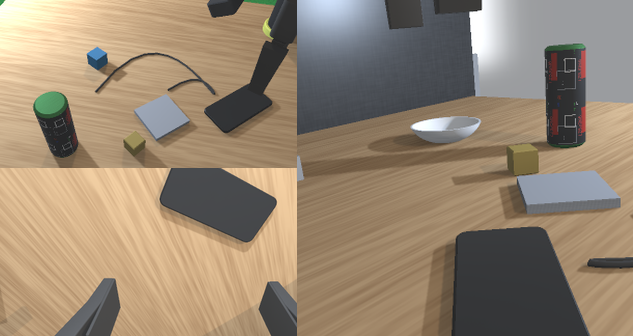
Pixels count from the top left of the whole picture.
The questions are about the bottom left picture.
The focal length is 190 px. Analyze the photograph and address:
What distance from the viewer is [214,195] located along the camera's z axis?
24.0 centimetres

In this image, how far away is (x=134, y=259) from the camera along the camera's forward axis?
1.011 ft

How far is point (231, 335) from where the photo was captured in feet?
1.220

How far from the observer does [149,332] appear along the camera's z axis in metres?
0.386

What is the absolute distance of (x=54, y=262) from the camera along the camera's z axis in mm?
326

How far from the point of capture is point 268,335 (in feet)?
1.191

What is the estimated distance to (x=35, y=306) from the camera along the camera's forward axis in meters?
0.376

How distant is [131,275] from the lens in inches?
12.73
